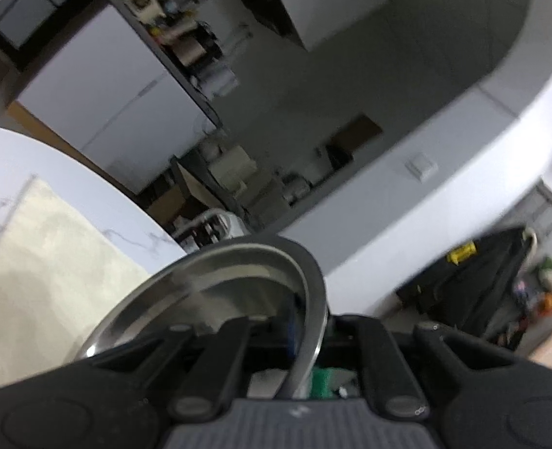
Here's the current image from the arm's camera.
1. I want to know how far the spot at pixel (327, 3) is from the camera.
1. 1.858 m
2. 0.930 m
1. 1.858 m
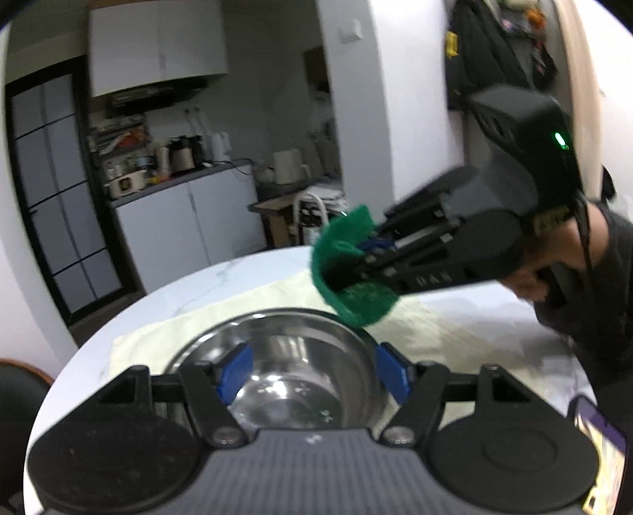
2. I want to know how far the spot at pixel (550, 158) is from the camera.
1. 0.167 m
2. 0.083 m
2. 0.083 m
